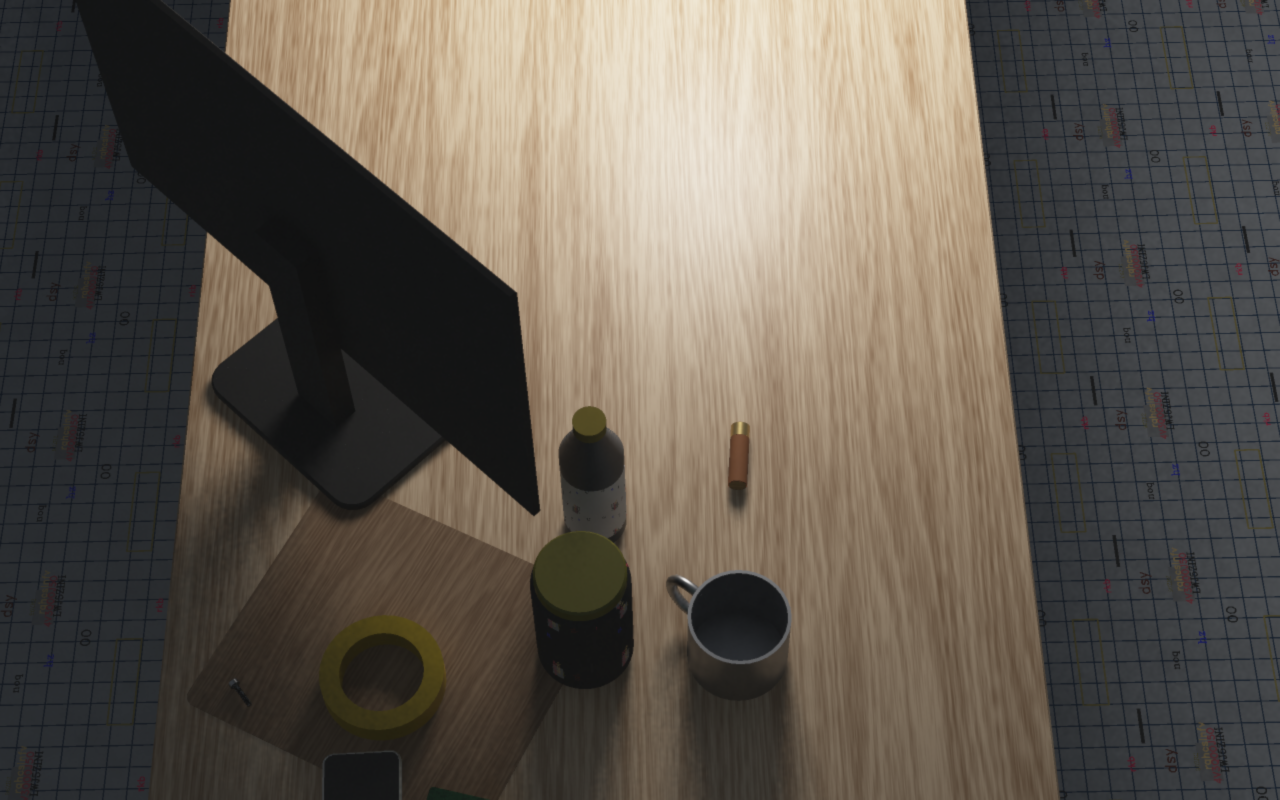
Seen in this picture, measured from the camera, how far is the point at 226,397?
2191 mm

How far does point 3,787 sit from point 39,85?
44.49 inches

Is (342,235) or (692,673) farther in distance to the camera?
(692,673)

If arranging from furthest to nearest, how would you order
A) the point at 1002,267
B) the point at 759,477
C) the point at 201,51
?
the point at 1002,267, the point at 759,477, the point at 201,51

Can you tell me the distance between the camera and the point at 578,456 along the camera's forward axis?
1992 millimetres

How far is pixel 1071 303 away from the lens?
125.67 inches

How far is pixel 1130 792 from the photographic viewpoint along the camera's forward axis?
9.230 ft

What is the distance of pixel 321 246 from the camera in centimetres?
194.1

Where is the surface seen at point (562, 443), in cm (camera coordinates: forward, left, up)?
(201.6, 6.9, -3.9)

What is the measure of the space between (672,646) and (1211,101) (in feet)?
5.546

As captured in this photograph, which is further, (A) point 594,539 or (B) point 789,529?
(B) point 789,529

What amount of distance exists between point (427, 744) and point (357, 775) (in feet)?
0.223

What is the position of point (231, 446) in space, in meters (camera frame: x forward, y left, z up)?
(2.175, 0.392, -0.045)

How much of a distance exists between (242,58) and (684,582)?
32.05 inches

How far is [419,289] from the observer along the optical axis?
1.832 meters

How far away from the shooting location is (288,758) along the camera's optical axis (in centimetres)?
200.8

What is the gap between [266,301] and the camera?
226.1 cm
